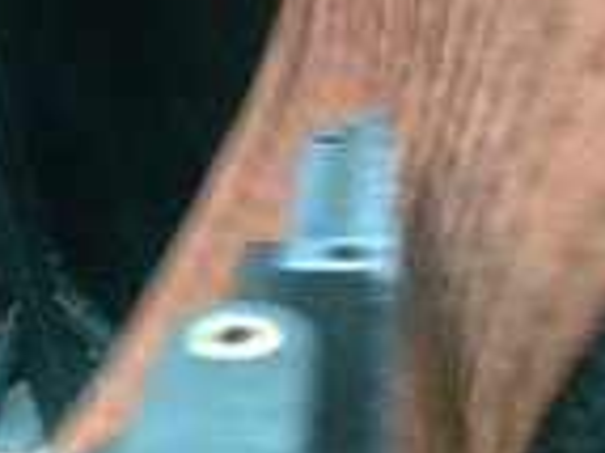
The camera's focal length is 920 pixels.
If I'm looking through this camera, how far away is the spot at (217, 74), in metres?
1.37 meters
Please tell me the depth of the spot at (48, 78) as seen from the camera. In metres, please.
1.53 meters
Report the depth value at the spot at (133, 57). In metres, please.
1.43 meters
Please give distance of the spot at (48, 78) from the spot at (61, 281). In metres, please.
0.33 meters
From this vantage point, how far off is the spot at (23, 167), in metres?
1.46 meters
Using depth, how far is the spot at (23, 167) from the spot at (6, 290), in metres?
0.21 meters
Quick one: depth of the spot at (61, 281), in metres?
1.54 meters
